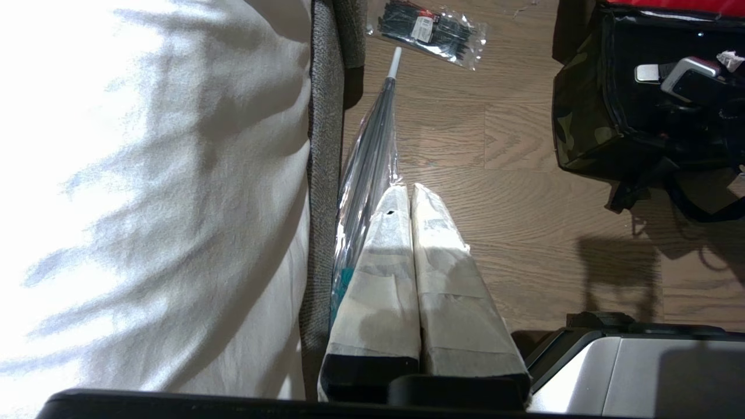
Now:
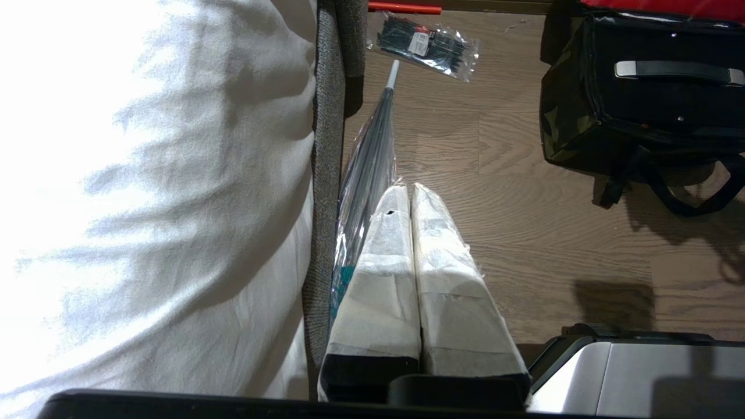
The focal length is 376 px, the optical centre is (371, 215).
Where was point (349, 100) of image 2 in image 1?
[349, 91]
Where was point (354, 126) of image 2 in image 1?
[354, 118]
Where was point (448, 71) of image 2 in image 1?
[453, 58]
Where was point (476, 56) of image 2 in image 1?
[483, 42]
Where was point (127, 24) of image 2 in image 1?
[67, 67]
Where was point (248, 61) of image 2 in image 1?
[227, 88]
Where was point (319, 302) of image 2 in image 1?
[318, 312]
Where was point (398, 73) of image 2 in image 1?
[400, 61]
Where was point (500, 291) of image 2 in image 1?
[505, 291]
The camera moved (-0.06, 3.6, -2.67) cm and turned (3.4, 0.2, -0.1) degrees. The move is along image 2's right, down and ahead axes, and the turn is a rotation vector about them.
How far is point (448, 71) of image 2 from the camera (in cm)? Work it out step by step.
In image 1: (453, 58)
Lens distortion: small
Without the rotation = (453, 58) rotated by (-3.4, -0.2, 0.1) degrees = (450, 84)
Shift in y = 84 - 71 = 13 px
Pixels from centre = 84 - 215 = -131 px
Depth = (focal length × move down - pixels from centre × move ahead) / shift = (376 × 3.6 - (-131) × (-2.67)) / 13 = (1353.6 - 349.77) / 13 = 1003.83 / 13 = 77.2 cm
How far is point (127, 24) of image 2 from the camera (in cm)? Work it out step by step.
In image 1: (67, 67)
Lens distortion: small
Without the rotation = (67, 67) rotated by (-3.4, -0.2, 0.1) degrees = (72, 91)
Shift in y = 91 - 24 = 67 px
Pixels from centre = 91 - 215 = -124 px
Depth = (focal length × move down - pixels from centre × move ahead) / shift = (376 × 3.6 - (-124) × (-2.67)) / 67 = (1353.6 - 331.08) / 67 = 1022.52 / 67 = 15.3 cm
